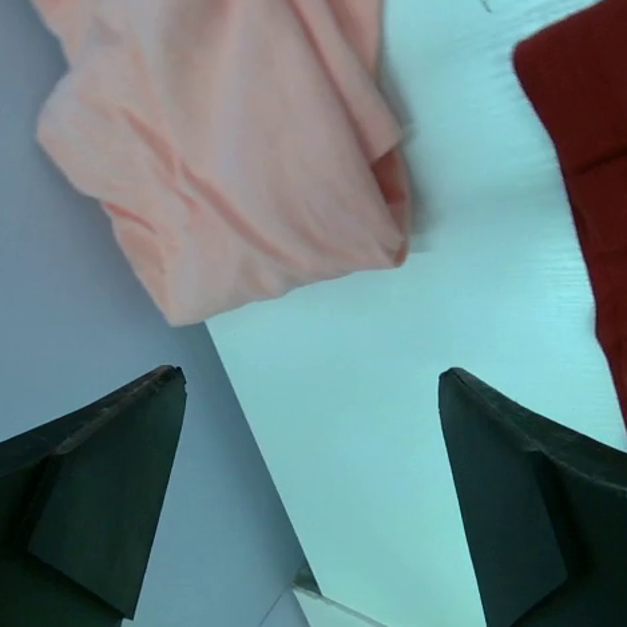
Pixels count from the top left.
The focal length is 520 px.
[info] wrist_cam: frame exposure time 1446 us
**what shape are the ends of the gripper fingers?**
tapered, like blunt wedges

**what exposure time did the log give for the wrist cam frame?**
1446 us

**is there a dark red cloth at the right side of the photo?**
yes, there is

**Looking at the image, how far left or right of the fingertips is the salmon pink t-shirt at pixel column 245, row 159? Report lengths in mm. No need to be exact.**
left by 37mm

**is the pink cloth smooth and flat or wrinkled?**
wrinkled

